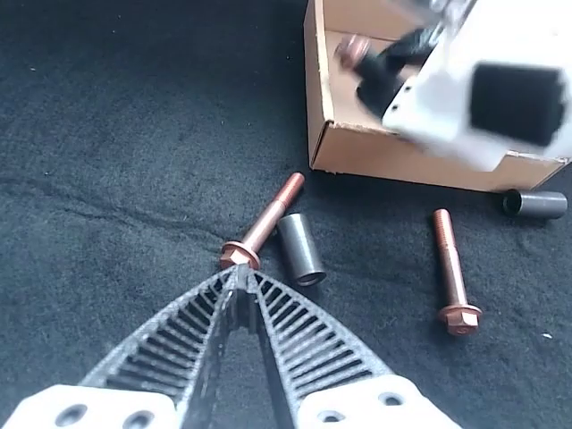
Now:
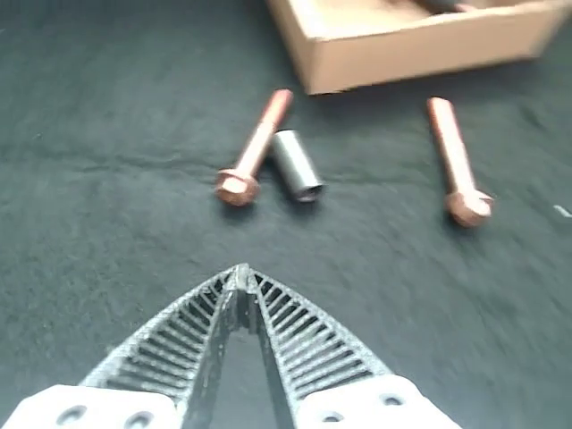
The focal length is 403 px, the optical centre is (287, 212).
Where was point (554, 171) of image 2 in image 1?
[539, 294]
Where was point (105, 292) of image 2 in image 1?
[84, 349]
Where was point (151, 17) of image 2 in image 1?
[180, 84]
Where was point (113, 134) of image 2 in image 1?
[123, 186]
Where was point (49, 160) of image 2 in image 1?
[54, 200]
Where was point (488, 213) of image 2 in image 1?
[478, 327]
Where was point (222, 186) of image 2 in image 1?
[228, 257]
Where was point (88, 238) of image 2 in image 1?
[78, 287]
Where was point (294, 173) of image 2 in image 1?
[296, 256]
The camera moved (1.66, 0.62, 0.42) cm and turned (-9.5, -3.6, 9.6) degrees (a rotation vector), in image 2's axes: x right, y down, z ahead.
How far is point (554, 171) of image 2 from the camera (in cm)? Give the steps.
Same point in image 1: (539, 294)
Lens distortion: small
Without the rotation = (539, 294) rotated by (9.5, 3.6, -9.6) degrees = (577, 182)
Shift in x = 577 - 554 = 23 px
Pixels from centre = 577 - 287 = 290 px
Depth = (focal length * move right - pixels from centre * move ahead) / shift = (403 * 1.66 - 290 * 0.42) / 23 = (668.98 - 121.8) / 23 = 547.18 / 23 = 23.8 cm
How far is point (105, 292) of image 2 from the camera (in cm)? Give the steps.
Same point in image 1: (84, 349)
Lens distortion: small
Without the rotation = (84, 349) rotated by (9.5, 3.6, -9.6) degrees = (141, 303)
Shift in x = 141 - 105 = 36 px
Pixels from centre = 141 - 287 = -146 px
Depth = (focal length * move right - pixels from centre * move ahead) / shift = (403 * 1.66 - (-146) * 0.42) / 36 = (668.98 - (-61.32)) / 36 = 730.3 / 36 = 20.3 cm
